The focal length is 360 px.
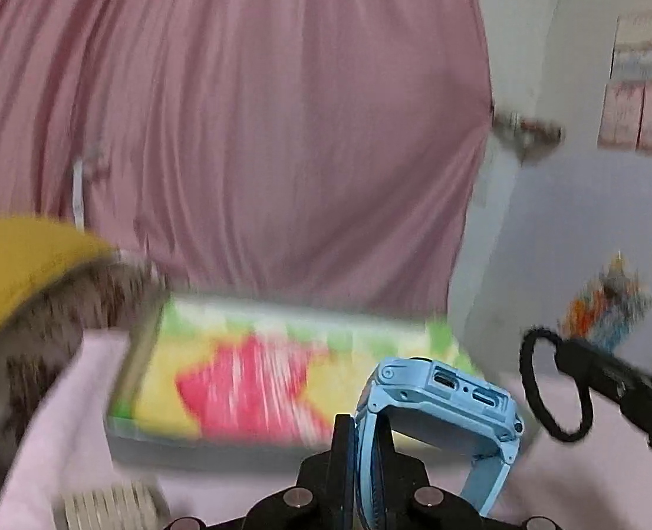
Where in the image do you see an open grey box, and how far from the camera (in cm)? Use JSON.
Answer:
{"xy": [201, 457], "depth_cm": 18.1}

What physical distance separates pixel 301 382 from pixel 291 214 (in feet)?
3.512

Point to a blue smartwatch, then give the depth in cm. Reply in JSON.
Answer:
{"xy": [440, 410], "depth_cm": 9.6}

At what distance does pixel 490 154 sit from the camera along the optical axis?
144.1 cm

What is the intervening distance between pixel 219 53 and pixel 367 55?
1.754 ft

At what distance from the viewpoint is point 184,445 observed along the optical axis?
0.175 metres

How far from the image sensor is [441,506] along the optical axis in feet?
0.199

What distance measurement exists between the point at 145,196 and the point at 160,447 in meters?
1.278

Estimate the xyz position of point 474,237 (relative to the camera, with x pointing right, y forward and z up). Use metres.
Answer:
(0.658, 1.535, 0.139)

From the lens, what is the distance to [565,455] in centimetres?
28.0

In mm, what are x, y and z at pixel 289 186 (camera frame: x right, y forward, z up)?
(-136, 1310, 290)

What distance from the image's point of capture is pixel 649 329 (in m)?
0.741

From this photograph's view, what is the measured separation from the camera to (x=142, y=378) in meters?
0.266

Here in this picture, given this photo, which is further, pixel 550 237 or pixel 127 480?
pixel 550 237

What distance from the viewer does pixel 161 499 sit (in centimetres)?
13.2

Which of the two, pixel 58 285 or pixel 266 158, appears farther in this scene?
pixel 266 158

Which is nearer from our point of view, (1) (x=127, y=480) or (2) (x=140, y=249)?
(1) (x=127, y=480)

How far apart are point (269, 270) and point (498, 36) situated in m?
1.452

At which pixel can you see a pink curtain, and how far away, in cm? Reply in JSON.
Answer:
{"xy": [225, 112], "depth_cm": 120.0}

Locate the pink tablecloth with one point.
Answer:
[30, 484]

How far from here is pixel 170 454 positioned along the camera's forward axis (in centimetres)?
17.6
